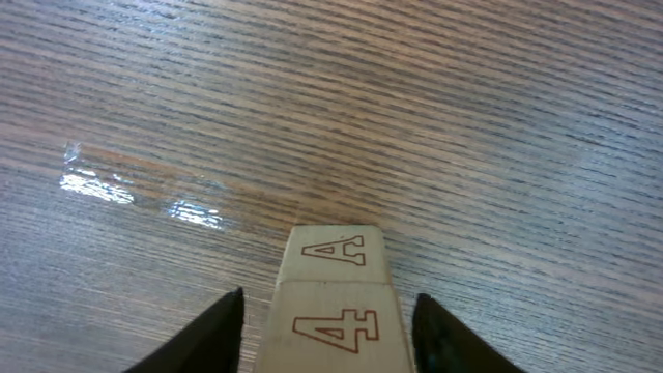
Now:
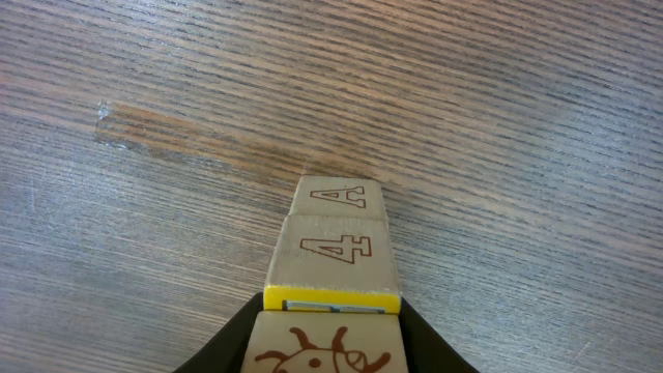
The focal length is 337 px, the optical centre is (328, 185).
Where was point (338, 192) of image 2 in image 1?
[333, 245]
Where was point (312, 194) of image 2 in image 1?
[304, 250]
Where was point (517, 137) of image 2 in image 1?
[533, 181]
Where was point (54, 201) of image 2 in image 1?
[16, 250]
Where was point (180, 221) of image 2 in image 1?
[157, 272]
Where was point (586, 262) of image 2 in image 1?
[613, 316]
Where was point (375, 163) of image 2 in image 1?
[373, 210]
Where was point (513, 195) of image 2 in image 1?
[528, 244]
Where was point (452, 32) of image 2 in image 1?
[458, 68]
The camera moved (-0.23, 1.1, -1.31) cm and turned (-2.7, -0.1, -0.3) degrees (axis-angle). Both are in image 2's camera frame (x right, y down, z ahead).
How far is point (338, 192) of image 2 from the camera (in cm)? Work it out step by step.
Same point in image 1: (333, 245)
Lens distortion: small
Without the rotation = (333, 245) rotated by (2.7, 0.1, 0.3) degrees = (333, 229)
Shift in y = 229 - 192 = 37 px
Pixels from centre = 229 - 185 = 44 px
Depth = (focal length * move down - pixels from centre * move ahead) / shift = (337 * 1.1 - 44 * (-1.31)) / 37 = (370.7 - (-57.64)) / 37 = 428.34 / 37 = 11.6 cm
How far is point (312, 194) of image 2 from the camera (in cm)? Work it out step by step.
Same point in image 1: (304, 250)
Lens distortion: small
Without the rotation = (304, 250) rotated by (2.7, 0.1, 0.3) degrees = (304, 234)
Shift in y = 234 - 194 = 40 px
Pixels from centre = 234 - 185 = 49 px
Depth = (focal length * move down - pixels from centre * move ahead) / shift = (337 * 1.1 - 49 * (-1.31)) / 40 = (370.7 - (-64.19)) / 40 = 434.89 / 40 = 10.9 cm
